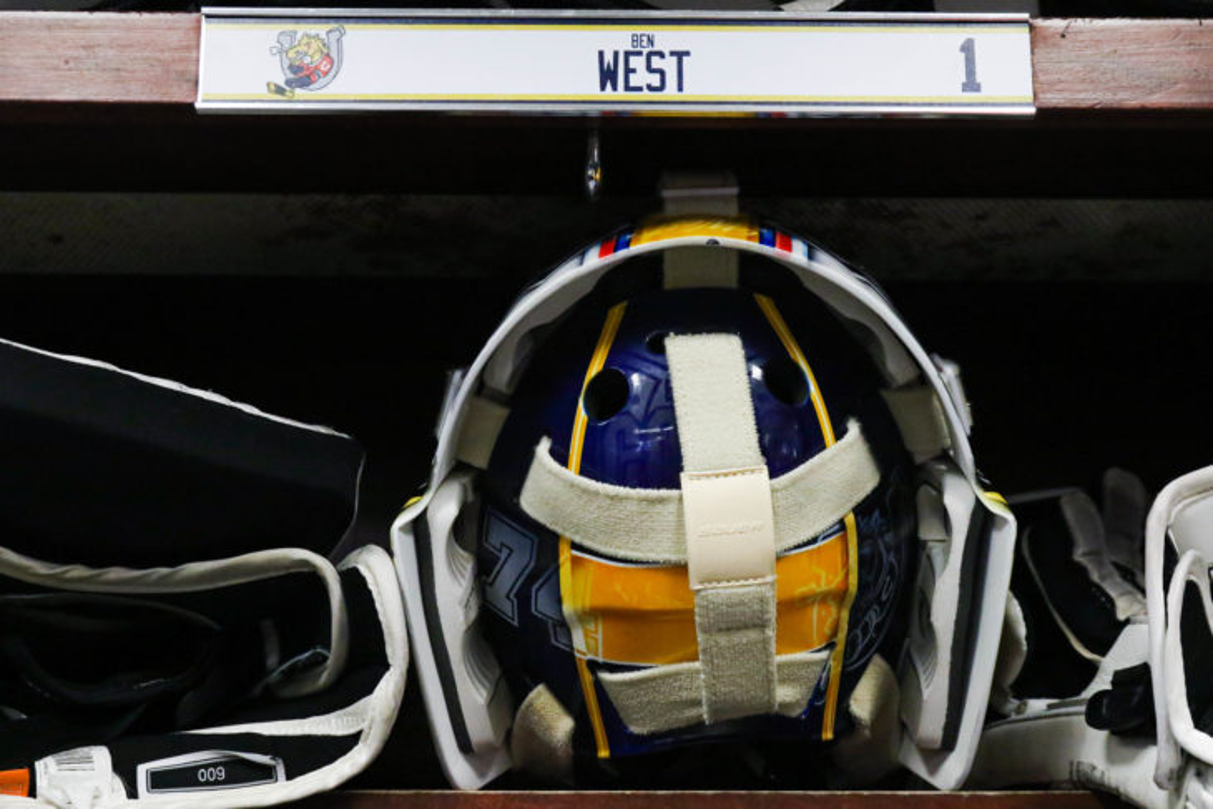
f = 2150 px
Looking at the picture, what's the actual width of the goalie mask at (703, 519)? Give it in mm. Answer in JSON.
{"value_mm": 274}
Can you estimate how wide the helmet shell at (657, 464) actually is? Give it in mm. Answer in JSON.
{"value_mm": 207}
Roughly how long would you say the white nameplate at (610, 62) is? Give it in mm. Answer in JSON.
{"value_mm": 359}
